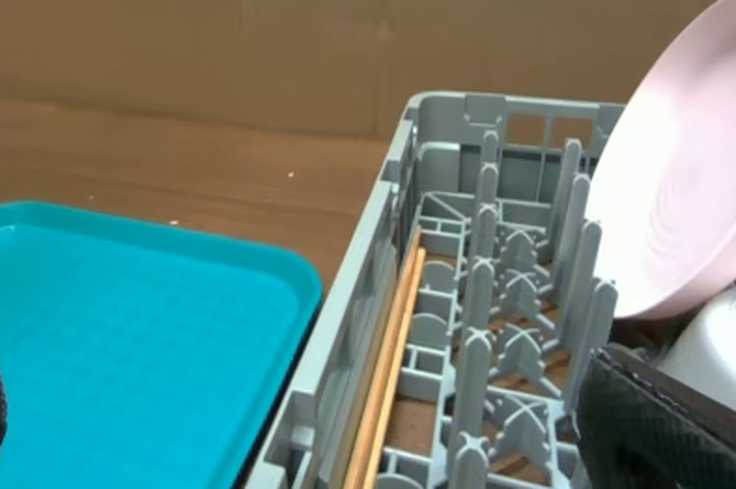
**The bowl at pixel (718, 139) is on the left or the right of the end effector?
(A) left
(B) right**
B

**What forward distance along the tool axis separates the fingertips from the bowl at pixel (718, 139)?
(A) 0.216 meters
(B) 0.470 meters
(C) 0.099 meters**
A

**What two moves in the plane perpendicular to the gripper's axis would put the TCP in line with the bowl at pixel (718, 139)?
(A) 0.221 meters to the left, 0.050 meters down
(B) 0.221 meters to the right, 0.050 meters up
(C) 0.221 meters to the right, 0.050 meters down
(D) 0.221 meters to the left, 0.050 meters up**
C

